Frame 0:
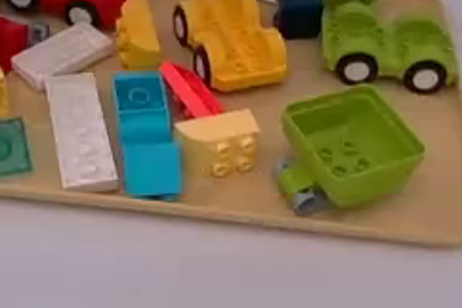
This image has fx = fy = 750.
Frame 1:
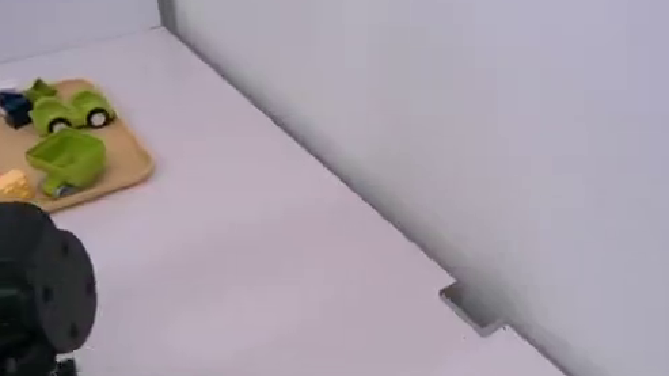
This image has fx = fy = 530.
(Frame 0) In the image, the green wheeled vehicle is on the right.
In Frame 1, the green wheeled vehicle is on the left.
